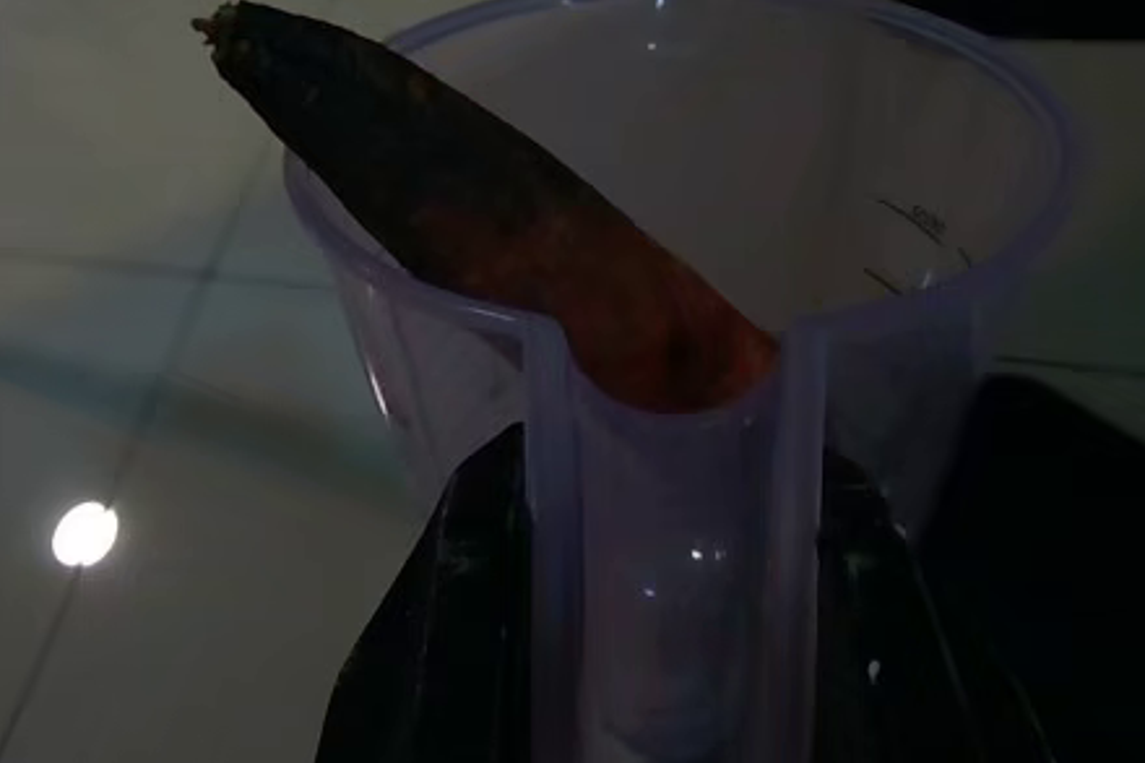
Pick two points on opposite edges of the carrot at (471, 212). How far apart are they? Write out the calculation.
Physical span ≈ 1.9 cm
Edge pixels: (425, 280), (524, 136)
Apparent span = √((524 - 425)² + (280 - 136)²) = 175 px
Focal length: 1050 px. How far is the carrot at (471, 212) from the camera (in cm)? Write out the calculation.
Depth = focal length · physical span / apparent span = 1050 · 1.9 / 175 = 11.4 cm
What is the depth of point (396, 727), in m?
0.065
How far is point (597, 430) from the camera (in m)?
0.090
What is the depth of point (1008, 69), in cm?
19.3
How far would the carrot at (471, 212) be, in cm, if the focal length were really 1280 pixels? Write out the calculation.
Depth = focal length · physical span / apparent span = 1280 · 1.9 / 175 = 13.9 cm
